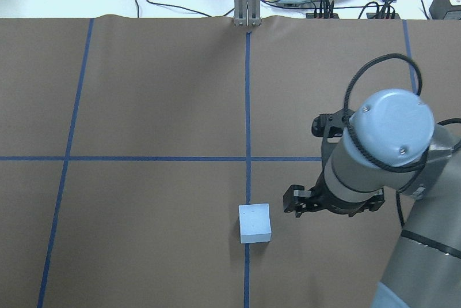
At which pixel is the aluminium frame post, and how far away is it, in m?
(247, 12), 0.991 m
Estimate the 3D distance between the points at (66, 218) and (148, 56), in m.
0.44
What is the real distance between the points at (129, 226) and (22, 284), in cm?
22.8
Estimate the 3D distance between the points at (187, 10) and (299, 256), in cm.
83.0
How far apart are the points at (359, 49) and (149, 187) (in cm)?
62.6
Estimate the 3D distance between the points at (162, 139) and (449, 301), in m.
0.70
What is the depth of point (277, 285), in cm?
80.2
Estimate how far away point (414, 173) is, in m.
0.40
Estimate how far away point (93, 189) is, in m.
0.87
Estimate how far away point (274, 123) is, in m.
0.93
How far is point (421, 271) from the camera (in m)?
0.40
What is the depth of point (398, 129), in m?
0.38
